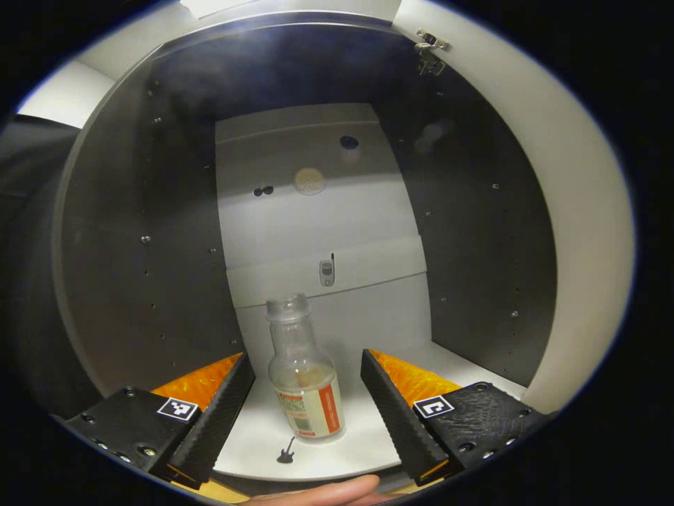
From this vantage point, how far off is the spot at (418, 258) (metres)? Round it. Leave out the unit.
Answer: 0.40
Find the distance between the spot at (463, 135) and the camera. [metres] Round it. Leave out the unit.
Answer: 0.21
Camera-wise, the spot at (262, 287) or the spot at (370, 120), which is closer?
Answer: spot at (262, 287)
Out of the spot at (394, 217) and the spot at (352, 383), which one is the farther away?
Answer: spot at (394, 217)
